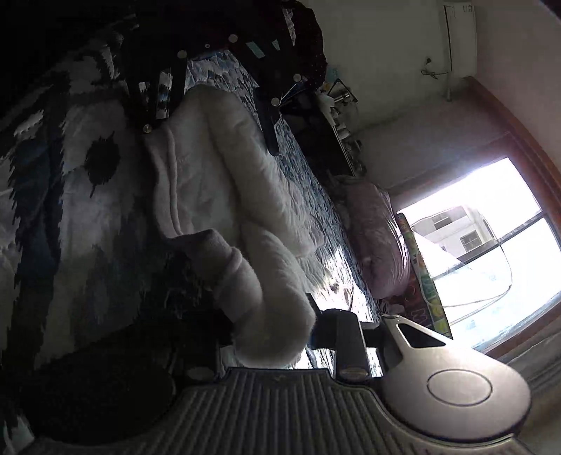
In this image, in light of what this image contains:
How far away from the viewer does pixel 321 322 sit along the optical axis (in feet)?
0.32

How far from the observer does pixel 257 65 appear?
0.18m

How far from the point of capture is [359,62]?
1.64m

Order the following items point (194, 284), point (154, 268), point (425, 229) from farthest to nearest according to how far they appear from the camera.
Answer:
point (425, 229)
point (194, 284)
point (154, 268)

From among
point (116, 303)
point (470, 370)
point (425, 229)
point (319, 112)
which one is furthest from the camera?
point (425, 229)

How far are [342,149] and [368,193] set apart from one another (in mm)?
465

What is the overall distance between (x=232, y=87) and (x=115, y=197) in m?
0.43

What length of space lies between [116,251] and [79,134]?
0.07 metres

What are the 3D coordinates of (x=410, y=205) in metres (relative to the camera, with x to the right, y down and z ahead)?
(1.072, -0.244, 1.878)

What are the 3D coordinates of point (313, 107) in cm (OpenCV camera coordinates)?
(22.7, -77.7, 142.5)

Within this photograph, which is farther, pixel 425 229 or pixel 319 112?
pixel 425 229

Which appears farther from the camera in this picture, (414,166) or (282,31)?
(414,166)

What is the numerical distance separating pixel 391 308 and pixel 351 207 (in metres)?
0.83

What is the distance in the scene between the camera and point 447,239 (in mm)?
1672

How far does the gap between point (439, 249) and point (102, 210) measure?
1990 mm

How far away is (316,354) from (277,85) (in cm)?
28.8

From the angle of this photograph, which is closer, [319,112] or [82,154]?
[82,154]

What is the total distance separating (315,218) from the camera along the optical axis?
2.182 ft

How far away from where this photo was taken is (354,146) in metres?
2.21

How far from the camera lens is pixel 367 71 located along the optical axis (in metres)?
1.71

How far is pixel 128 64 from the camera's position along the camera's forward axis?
134 mm

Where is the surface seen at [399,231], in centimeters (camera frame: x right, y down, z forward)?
(72.9, -2.5, 142.9)

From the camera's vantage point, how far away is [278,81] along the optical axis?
0.633 feet
